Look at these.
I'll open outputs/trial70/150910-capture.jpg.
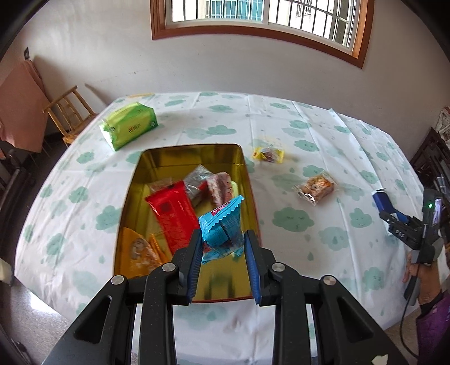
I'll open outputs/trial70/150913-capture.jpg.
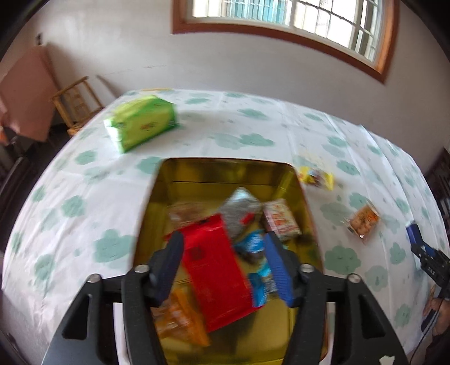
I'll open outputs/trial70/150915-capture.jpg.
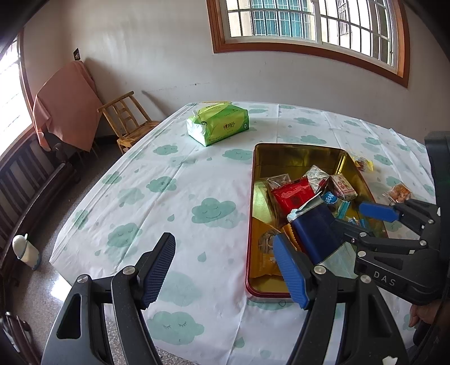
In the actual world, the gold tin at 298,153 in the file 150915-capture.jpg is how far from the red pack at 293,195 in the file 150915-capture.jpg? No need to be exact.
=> 11 cm
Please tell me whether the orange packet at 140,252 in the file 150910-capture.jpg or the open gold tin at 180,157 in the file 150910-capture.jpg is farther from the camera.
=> the open gold tin
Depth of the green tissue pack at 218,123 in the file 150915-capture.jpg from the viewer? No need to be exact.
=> 37 cm
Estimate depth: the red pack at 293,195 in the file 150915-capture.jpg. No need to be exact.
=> 21 cm
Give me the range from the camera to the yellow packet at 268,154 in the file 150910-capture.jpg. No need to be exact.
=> 32 cm
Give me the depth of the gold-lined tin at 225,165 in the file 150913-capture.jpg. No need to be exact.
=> 22 cm
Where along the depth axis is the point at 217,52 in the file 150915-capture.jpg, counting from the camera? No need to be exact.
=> 96 cm
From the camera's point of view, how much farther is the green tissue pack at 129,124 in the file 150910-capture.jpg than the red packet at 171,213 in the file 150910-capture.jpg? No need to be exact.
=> 12 cm
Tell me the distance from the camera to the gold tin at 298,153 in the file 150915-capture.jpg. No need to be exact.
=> 28 cm
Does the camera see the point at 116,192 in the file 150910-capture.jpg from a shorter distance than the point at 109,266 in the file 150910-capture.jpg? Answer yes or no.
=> no
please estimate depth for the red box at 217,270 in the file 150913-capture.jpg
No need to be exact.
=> 15 cm
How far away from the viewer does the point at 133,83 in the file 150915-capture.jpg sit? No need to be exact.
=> 129 cm
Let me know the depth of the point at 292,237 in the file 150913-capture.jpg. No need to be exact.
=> 19 cm
